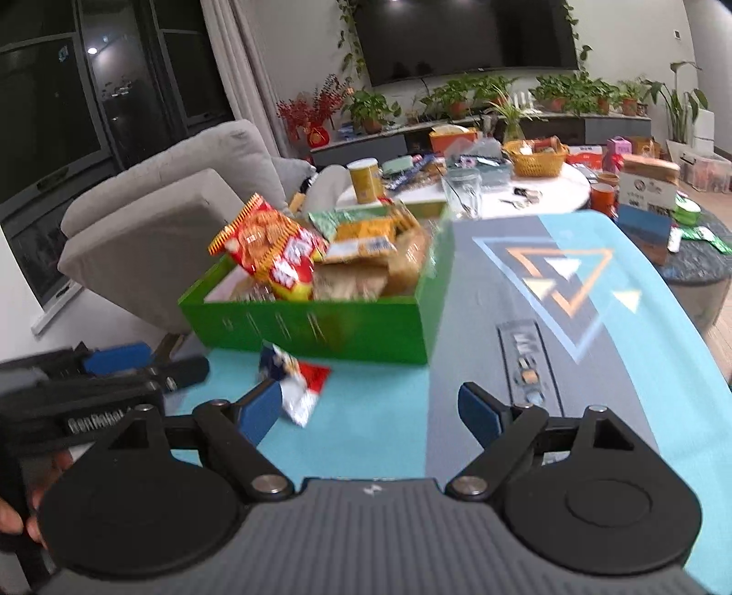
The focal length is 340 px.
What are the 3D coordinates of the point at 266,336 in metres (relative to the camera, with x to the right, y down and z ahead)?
(-0.097, 0.030, 0.311)

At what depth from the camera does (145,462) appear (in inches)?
2.08

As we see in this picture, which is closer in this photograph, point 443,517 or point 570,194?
point 443,517

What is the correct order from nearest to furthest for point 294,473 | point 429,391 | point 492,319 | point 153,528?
point 153,528
point 294,473
point 429,391
point 492,319

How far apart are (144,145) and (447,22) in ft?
6.53

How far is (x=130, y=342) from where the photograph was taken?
1064mm

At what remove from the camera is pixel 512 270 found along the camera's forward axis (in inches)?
13.68

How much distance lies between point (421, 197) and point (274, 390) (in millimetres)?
819

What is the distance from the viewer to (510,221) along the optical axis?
1.449 ft

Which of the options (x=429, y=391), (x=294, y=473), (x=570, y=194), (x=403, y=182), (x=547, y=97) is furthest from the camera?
(x=547, y=97)

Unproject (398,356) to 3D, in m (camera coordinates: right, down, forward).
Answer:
(0.023, 0.042, 0.272)

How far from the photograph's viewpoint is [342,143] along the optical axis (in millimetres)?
2148

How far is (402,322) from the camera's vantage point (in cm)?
24.8

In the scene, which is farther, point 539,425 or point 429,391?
point 429,391

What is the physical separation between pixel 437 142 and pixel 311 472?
113.9cm

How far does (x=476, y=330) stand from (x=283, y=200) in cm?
52.1

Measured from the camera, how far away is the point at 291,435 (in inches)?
9.61

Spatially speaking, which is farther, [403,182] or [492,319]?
[403,182]

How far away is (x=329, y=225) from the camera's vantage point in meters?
0.39

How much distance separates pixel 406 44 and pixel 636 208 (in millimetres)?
2025

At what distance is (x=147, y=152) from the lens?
1308 mm

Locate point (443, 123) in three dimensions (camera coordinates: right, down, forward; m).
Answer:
(0.486, -1.194, 1.989)

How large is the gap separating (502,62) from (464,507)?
100.92 inches
